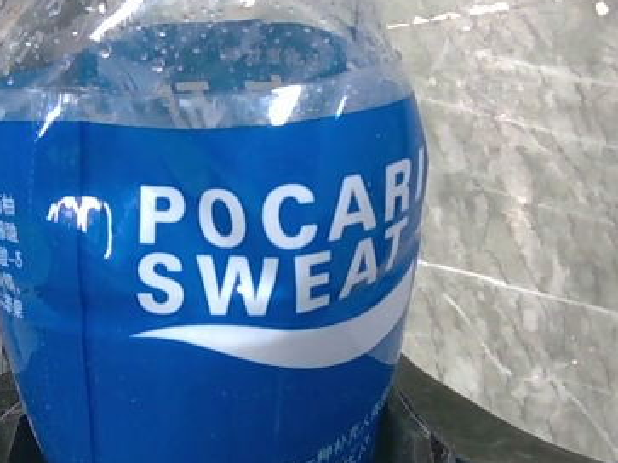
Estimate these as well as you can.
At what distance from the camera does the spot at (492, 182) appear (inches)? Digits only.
12.8
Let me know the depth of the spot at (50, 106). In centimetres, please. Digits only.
6.4
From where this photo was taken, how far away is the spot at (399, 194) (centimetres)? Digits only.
7.2
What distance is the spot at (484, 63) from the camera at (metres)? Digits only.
0.335
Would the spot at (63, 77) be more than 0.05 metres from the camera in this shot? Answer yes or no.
yes
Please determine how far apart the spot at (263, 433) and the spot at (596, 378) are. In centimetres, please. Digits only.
27.0
